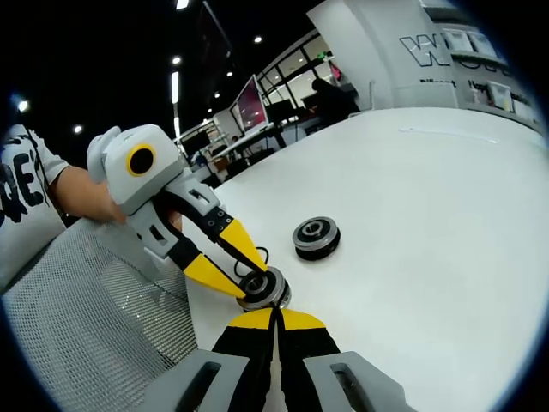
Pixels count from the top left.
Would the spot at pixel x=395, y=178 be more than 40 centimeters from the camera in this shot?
No
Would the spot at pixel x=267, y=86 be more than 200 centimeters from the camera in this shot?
Yes
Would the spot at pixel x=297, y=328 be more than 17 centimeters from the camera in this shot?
No
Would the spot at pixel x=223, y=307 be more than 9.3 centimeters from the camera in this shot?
Yes
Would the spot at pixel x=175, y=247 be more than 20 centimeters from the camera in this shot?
No
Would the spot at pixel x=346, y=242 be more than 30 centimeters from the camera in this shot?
No
